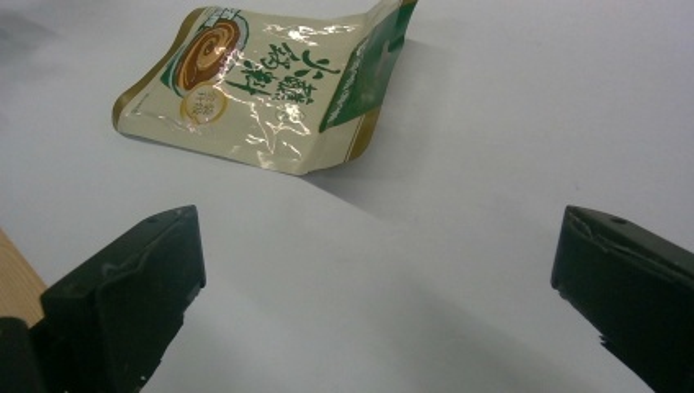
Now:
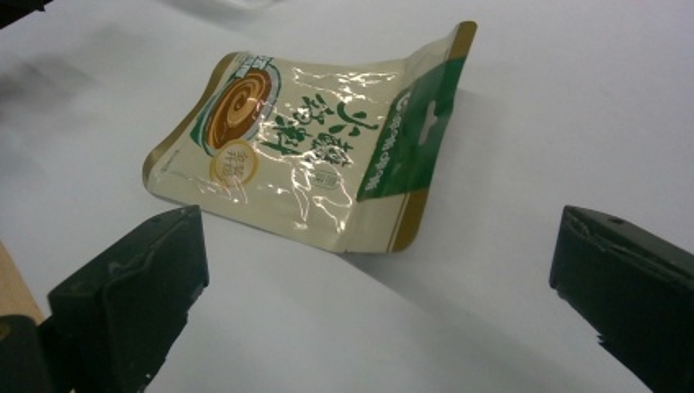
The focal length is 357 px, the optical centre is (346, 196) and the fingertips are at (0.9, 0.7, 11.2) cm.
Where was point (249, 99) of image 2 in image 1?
[218, 46]
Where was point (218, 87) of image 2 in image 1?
[188, 37]
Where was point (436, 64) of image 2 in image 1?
[391, 11]
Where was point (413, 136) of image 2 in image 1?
[370, 72]
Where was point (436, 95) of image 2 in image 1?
[390, 36]
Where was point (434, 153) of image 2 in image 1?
[386, 79]
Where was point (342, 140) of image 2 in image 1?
[307, 82]
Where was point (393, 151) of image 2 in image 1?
[352, 88]
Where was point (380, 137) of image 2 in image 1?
[341, 79]
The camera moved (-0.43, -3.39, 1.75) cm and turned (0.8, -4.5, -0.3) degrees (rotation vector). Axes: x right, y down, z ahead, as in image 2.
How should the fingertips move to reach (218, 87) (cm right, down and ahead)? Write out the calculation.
Match in image 1: (188, 37)
Lens distortion: small
Corrected for the turn = (188, 37) rotated by (-0.8, 4.5, 0.3) degrees = (222, 47)
Parallax in y = 47 - 87 = -40 px
Pixels from centre = 47 - 196 = -149 px
Depth = (focal length * move down - pixels from centre * move ahead) / parallax = (357 * (-3.39) - (-149) * 1.75) / (-40) = (-1210.23 - (-260.75)) / (-40) = -949.48 / (-40) = 23.7 cm
Right of the camera = (x - centre x) * depth / focal length = (218 - 346) * 23.7 / 357 = -8.5 cm
Down from the camera = (y - centre y) * depth / focal length = (87 - 196) * 23.7 / 357 = -7.2 cm
Offset = (right, down, depth) - fingertips = (-8.5, -7.2, 23.7) - (0.9, 0.7, 11.2) = (-9.4, -7.9, 12.5) cm
If I closed now, would that point be between the fingertips? no
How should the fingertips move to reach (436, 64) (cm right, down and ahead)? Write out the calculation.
Match in image 1: (391, 11)
Lens distortion: small
Corrected for the turn = (391, 11) rotated by (-0.8, 4.5, 0.3) degrees = (420, 15)
Parallax in y = 15 - 64 = -49 px
Pixels from centre = 15 - 196 = -181 px
Depth = (focal length * move down - pixels from centre * move ahead) / parallax = (357 * (-3.39) - (-181) * 1.75) / (-49) = (-1210.23 - (-316.75)) / (-49) = -893.48 / (-49) = 18.2 cm
Right of the camera = (x - centre x) * depth / focal length = (436 - 346) * 18.2 / 357 = 4.6 cm
Down from the camera = (y - centre y) * depth / focal length = (64 - 196) * 18.2 / 357 = -6.7 cm
Offset = (right, down, depth) - fingertips = (4.6, -6.7, 18.2) - (0.9, 0.7, 11.2) = (3.7, -7.4, 7.0) cm
If I closed now, would that point be between the fingertips? no
